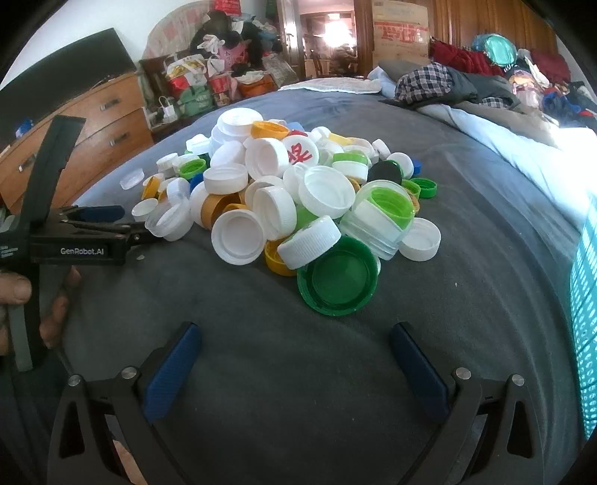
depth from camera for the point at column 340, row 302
11.0cm
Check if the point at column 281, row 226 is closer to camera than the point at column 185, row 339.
no
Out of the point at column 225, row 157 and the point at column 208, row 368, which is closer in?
the point at column 208, row 368
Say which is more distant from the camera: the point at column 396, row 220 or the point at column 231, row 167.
the point at column 231, row 167
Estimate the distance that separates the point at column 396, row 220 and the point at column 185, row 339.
12.4cm
